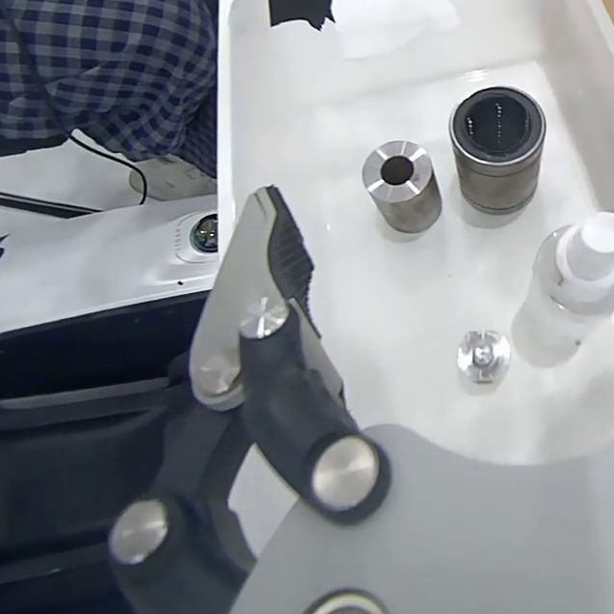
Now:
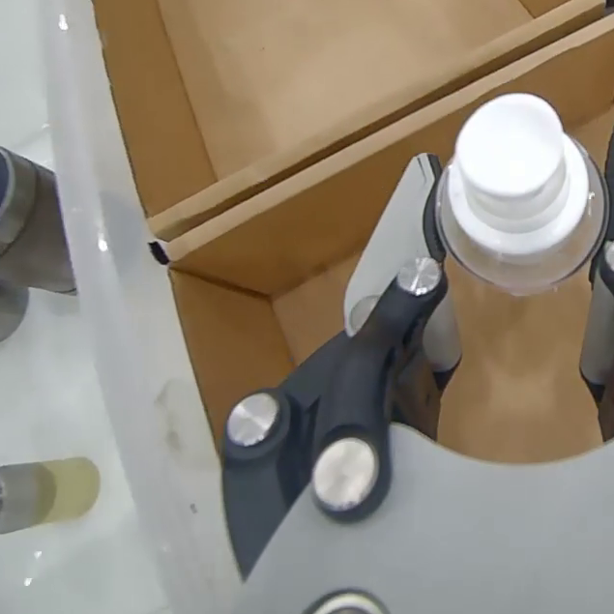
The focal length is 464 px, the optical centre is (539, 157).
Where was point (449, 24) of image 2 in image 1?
out of view
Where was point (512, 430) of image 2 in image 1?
out of view
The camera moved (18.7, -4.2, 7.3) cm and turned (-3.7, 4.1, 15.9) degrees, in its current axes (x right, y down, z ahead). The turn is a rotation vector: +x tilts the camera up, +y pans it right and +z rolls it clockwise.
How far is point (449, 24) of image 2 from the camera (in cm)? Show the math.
In image 1: out of view, so can't triangulate
Estimated depth ≈ 28.7 cm
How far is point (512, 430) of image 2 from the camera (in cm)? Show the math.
In image 1: out of view, so can't triangulate
Estimated depth ≈ 19.5 cm
